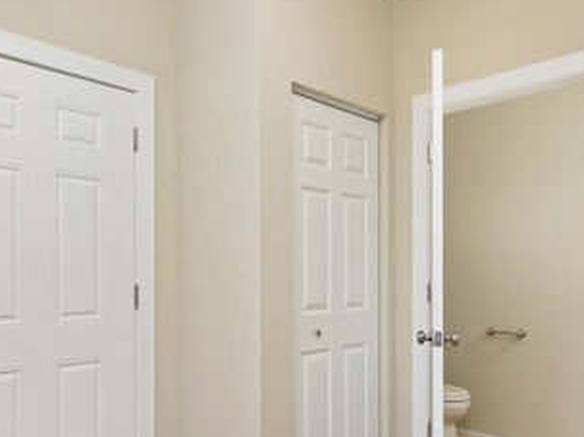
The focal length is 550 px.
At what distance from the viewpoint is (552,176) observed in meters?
3.57

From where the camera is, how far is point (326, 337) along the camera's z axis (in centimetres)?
270

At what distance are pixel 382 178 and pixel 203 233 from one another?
1.10 m

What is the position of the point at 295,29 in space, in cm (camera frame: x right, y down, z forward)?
(0, -83, 258)

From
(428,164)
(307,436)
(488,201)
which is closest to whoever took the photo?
(307,436)

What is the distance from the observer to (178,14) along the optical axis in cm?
279

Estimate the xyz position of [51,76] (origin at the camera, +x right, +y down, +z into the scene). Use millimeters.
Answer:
(-998, -578, 2283)

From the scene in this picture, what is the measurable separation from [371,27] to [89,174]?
5.42 ft

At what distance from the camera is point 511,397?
3573 mm

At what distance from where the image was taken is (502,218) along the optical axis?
3769mm

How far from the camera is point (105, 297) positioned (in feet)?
7.80

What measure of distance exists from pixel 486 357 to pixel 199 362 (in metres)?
2.14

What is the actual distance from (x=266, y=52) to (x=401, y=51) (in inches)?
41.3

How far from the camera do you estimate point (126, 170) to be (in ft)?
8.21

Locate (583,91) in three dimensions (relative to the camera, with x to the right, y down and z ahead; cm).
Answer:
(171, -73, 352)

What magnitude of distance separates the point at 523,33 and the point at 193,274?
1.87 metres

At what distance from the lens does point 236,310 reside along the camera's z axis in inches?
93.4

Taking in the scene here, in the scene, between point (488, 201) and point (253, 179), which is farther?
point (488, 201)

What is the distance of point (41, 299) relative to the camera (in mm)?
2162

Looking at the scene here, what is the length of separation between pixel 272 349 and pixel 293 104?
44.0 inches

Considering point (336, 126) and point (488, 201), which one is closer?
point (336, 126)

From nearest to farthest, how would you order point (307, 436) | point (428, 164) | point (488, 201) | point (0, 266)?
point (0, 266) → point (307, 436) → point (428, 164) → point (488, 201)

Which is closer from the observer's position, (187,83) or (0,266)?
(0,266)
